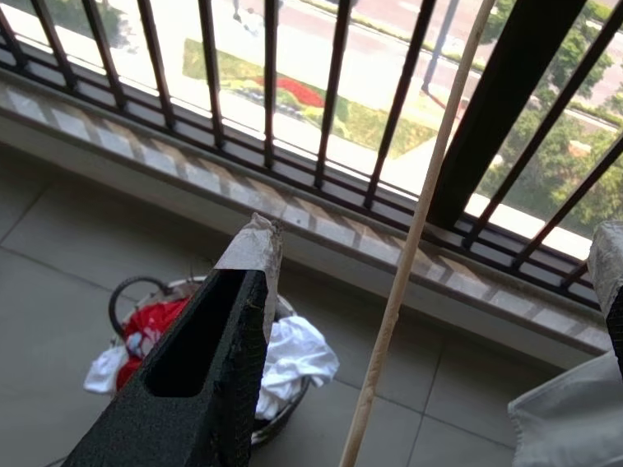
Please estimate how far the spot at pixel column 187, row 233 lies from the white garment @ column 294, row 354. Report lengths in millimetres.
approx. 630 mm
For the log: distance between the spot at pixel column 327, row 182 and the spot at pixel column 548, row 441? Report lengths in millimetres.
approx. 732 mm
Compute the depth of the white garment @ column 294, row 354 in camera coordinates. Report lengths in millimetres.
approx. 1046 mm
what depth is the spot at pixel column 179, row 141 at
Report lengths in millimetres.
approx. 1331 mm
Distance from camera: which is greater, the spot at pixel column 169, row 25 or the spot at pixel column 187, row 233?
the spot at pixel column 187, row 233
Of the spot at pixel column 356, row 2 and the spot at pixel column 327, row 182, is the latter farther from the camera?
yes
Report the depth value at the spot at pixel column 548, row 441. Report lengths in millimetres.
approx. 796 mm
